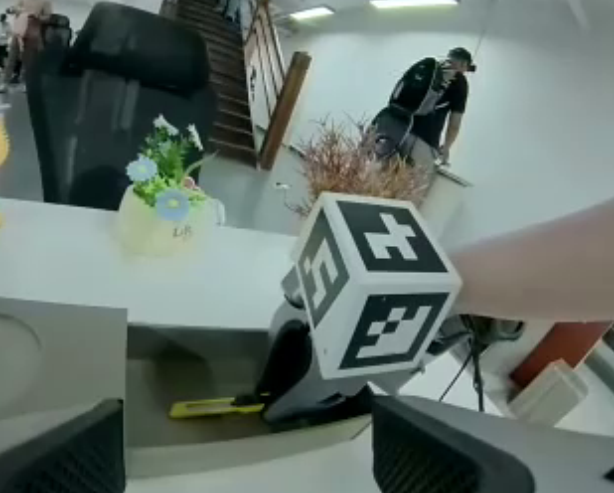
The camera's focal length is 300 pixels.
Question: the point at 380,219 further than 10 inches from cam
(yes/no)
Answer: No

Question: Estimate how far from the lens the knife @ 213,404 is. In inches, please. No need to be exact. Use a full sentence.
Answer: Along the camera's viewing axis, the knife @ 213,404 is 9 inches out.

Question: How far from the camera would you say the point at 452,8 is? In inches, please. No need to be exact. Use a full sentence.
Answer: In this image, the depth of the point at 452,8 is roughly 107 inches.

Question: Estimate how far the point at 16,340 lies from the knife @ 213,404 in the physical scene. In inches, please. No need to be exact. Use a full sentence.
Answer: The distance of the knife @ 213,404 from the point at 16,340 is about 6 inches.

Question: Distance between the point at 249,122 and the point at 90,20 please
In inches, please. No need to be exact. Use a full sentence.
Answer: The vector from the point at 249,122 to the point at 90,20 has a length of 123 inches.

Question: quick check: the point at 249,122 or the point at 16,340 closer to cam? Use a full sentence.
Answer: From the camera's viewpoint, the closer of the point at 249,122 and the point at 16,340 is the point at 16,340.

Question: Estimate the distance from the camera to the point at 342,16. In inches, please. No need to be exact. Use a full sentence.
Answer: The depth of the point at 342,16 is 163 inches.

